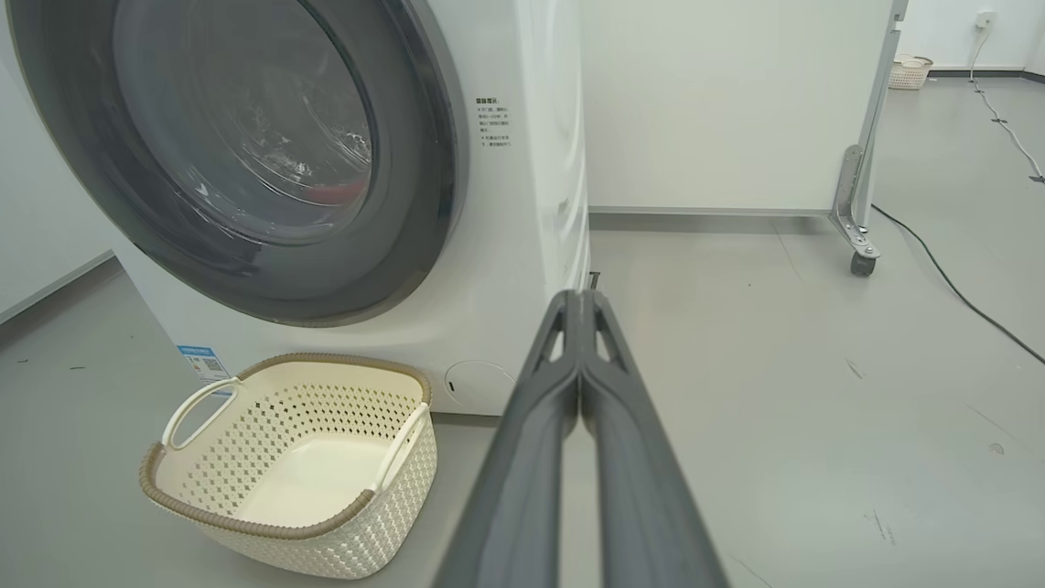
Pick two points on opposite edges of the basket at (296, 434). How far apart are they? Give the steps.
Physical span ≈ 24.3 cm
Opposite edges: (265, 561), (316, 354)
Apparent span = sqrt((316 - 265)^2 + (561 - 354)^2) = 213 px
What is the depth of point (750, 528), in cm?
49.4
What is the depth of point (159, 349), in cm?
86.5
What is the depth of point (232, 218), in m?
0.523
